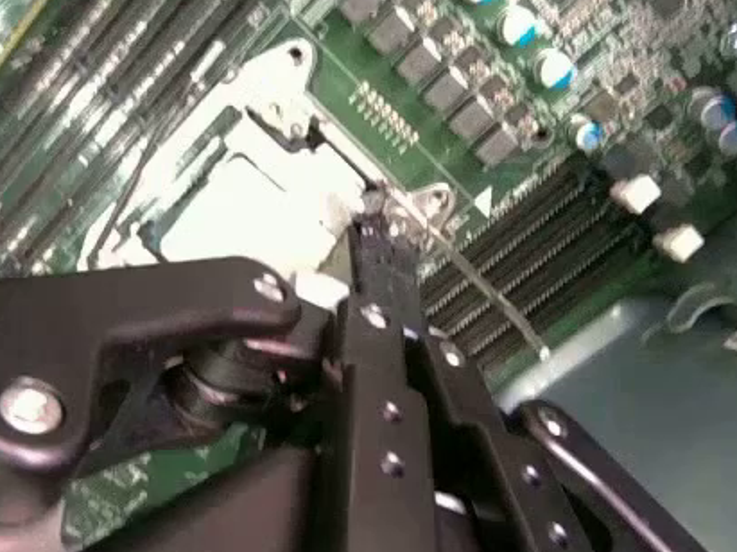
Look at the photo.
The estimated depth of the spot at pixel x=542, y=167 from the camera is 20.0 centimeters.
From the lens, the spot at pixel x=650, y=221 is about 20.7 centimeters away.
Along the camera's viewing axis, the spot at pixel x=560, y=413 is 12.8 centimeters out.
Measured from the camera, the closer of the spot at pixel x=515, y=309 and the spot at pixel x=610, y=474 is the spot at pixel x=610, y=474.
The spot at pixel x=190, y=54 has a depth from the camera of 18.3 centimeters.
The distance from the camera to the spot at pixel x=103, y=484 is 24.6 centimeters.
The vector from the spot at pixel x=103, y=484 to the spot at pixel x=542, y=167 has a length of 18.3 centimeters.
